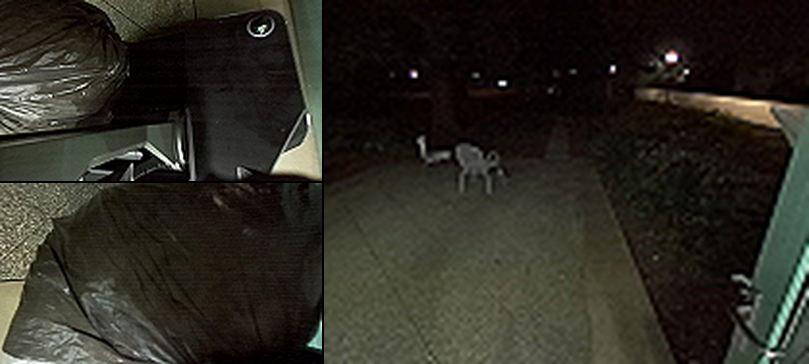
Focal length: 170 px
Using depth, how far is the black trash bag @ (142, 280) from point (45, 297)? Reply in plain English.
My estimate is 4 inches.
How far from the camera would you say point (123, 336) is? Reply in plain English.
Approximately 6 inches.
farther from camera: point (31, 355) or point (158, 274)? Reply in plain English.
The farther one is point (31, 355).
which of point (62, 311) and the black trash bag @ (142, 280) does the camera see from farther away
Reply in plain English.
My answer is point (62, 311).
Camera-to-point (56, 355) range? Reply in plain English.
It's 7 inches away.
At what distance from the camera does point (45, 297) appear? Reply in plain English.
It's 7 inches away.
